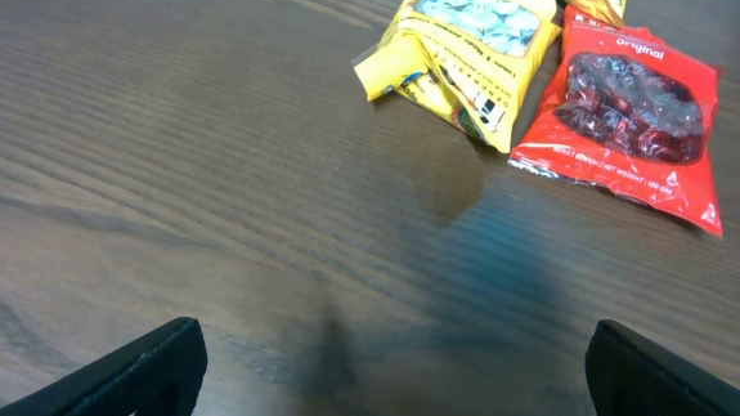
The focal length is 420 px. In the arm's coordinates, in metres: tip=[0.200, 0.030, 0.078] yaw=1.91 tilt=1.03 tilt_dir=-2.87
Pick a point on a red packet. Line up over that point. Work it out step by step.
Red packet: at (617, 135)
Going straight down, the gripper lands at: (364, 393)
Offset right in the image ≈ 0.132 m
Offset up in the image ≈ 0.126 m
Image right, in the arm's axes = (cos(yaw), sin(yaw)) = (cos(1.91), sin(1.91)) = (-0.333, 0.943)
Image up, in the arm's axes = (-sin(yaw), cos(yaw)) = (-0.943, -0.333)
Move = offset right · image right + offset up · image up = 0.132 · (-0.333, 0.943) + 0.126 · (-0.943, -0.333) = (-0.163, 0.083) m
New position = tip + move = (0.200, 0.030) + (-0.163, 0.083) = (0.037, 0.113) m
Distance to move = √((-0.163)² + 0.083²) = 0.183 m
Lined up already (within 0.02 m)? 0.183 ≥ 0.02, so no
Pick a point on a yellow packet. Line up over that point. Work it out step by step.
Yellow packet: at (483, 31)
Going straight down, the gripper lands at: (364, 393)
Offset right in the image ≈ 0.062 m
Offset up in the image ≈ 0.197 m
Image right, in the arm's axes = (cos(yaw), sin(yaw)) = (cos(1.91), sin(1.91)) = (-0.333, 0.943)
Image up, in the arm's axes = (-sin(yaw), cos(yaw)) = (-0.943, -0.333)
Move = offset right · image right + offset up · image up = 0.062 · (-0.333, 0.943) + 0.197 · (-0.943, -0.333) = (-0.206, -0.007) m
New position = tip + move = (0.200, 0.030) + (-0.206, -0.007) = (-0.006, 0.023) m
Distance to move = √((-0.206)² + (-0.007)²) = 0.206 m
Lined up already (within 0.02 m)? 0.206 ≥ 0.02, so no
